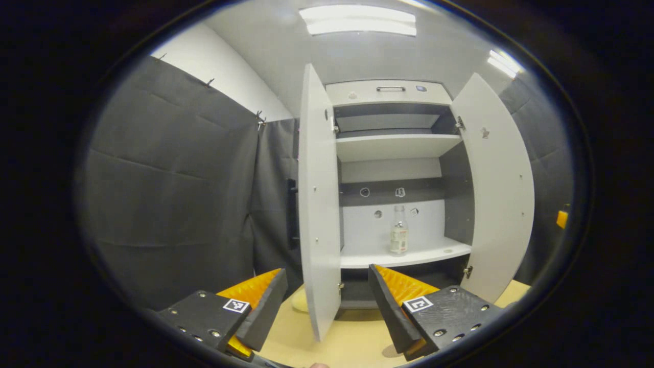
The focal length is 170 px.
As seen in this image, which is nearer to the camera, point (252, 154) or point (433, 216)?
point (433, 216)

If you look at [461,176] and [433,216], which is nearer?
[461,176]

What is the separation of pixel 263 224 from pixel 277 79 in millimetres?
2548

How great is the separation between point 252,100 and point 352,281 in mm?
2479

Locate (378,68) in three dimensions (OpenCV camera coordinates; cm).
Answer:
(65.0, -167.9, 145.4)

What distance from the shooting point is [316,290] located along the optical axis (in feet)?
0.76

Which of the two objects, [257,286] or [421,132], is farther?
[421,132]

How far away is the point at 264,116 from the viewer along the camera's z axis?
4.378ft

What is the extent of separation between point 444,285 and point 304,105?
852mm

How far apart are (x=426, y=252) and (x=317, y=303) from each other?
479mm

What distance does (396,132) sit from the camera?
73.2 cm

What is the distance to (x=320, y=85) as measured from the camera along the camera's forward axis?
37.1cm

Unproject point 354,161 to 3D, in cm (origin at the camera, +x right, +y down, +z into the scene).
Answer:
(13.7, -14.0, 78.1)

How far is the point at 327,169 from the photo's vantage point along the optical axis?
1.235 ft

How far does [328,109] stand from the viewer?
445 mm

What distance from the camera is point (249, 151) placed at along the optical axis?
1118 mm

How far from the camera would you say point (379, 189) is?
2.436 feet

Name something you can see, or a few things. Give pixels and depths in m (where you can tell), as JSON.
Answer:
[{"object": "bottle", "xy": [399, 230], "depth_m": 0.502}, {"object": "tabletop", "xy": [352, 342]}, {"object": "open cabinet", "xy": [391, 94], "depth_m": 0.496}]
